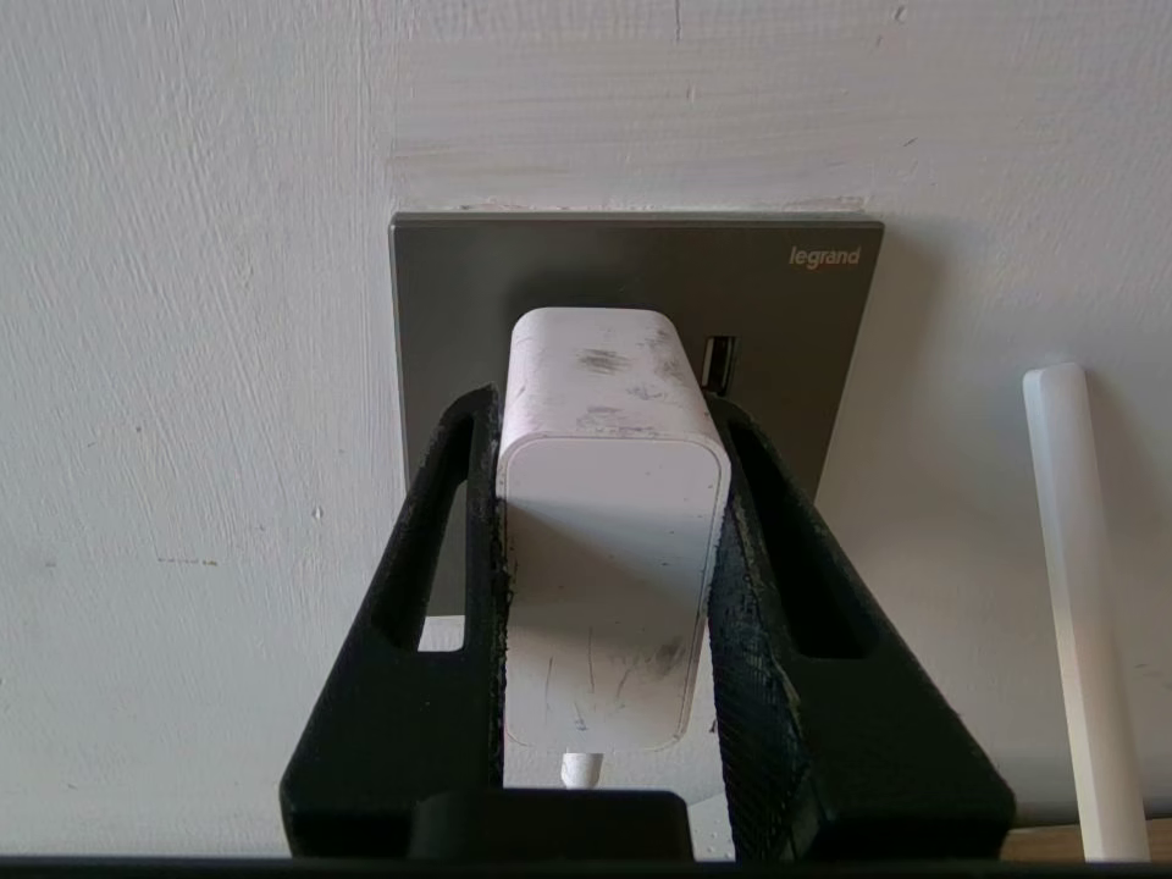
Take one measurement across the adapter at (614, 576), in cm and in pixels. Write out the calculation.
Actual size ≈ 7.0 cm
Edges: (614, 309), (614, 751)
Size in pixels = 751 - 309 = 442 px
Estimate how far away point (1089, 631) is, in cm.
15.1
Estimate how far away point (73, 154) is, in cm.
13.1
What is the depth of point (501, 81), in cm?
12.8
